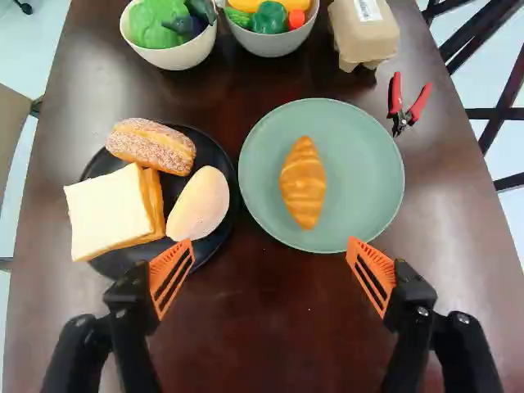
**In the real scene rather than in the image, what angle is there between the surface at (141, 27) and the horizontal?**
40°

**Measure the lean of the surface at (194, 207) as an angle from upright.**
76°

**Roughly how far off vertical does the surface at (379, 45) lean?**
20°

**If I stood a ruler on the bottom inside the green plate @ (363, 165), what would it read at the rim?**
0.5 inches

